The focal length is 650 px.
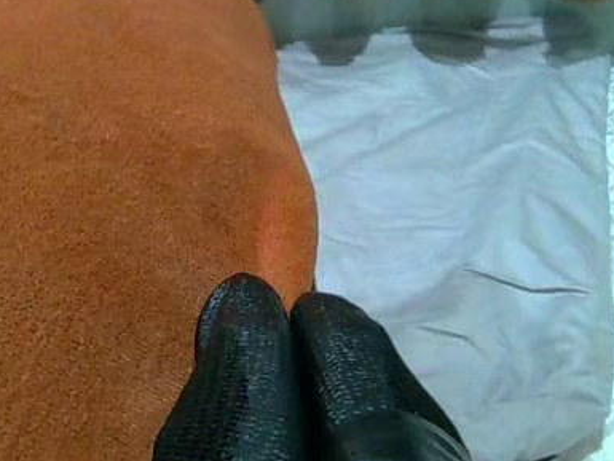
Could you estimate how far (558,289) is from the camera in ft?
1.544

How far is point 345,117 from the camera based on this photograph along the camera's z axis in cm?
74.5

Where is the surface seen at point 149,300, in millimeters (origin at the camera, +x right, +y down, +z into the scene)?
(-26, 12, 106)

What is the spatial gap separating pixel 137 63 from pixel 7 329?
0.274 feet

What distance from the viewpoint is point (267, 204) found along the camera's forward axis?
0.449 ft

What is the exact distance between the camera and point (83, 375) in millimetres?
92

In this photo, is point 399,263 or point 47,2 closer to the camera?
point 47,2

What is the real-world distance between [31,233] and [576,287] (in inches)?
17.11

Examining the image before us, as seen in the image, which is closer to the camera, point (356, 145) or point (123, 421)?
point (123, 421)

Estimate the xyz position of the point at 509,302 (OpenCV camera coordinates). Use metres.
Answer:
(0.141, 0.051, 0.467)

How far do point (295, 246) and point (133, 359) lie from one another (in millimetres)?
45

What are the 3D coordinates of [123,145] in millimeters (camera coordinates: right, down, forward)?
(-37, -17, 128)

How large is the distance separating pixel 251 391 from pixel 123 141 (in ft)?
0.260

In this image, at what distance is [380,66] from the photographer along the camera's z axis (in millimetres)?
832

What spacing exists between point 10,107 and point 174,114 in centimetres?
3.4

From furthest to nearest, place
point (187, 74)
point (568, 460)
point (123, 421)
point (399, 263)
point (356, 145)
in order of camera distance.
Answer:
point (356, 145)
point (399, 263)
point (568, 460)
point (187, 74)
point (123, 421)

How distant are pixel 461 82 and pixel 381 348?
2.434ft

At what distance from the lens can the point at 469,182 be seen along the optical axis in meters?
0.604

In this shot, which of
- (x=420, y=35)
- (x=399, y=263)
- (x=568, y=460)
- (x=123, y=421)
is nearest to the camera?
(x=123, y=421)

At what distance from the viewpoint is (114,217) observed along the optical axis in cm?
11.4

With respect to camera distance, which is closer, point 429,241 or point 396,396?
point 396,396

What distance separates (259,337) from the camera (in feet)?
0.240

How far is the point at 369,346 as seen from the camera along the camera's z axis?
7.4 cm
